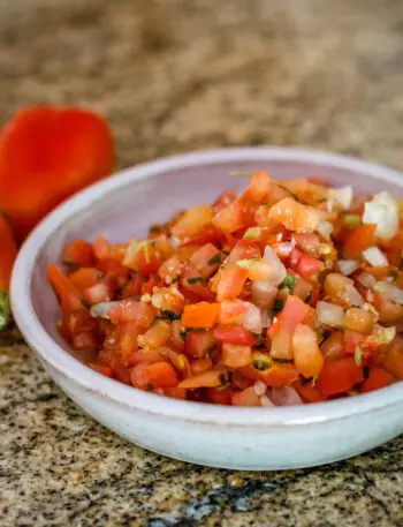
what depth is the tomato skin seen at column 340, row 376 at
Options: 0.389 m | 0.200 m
0.389 m
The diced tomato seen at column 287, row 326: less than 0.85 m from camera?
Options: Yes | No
Yes
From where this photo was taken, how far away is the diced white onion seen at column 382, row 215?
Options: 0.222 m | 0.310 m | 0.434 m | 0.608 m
0.434 m
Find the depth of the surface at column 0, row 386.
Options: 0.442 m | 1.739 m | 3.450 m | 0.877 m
0.442 m
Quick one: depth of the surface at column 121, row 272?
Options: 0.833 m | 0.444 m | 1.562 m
0.444 m
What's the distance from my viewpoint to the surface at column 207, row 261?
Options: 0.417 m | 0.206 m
0.417 m
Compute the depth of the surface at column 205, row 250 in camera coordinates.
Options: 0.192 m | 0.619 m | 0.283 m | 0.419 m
0.419 m
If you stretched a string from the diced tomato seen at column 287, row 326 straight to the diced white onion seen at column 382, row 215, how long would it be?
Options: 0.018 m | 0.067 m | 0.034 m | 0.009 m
0.067 m
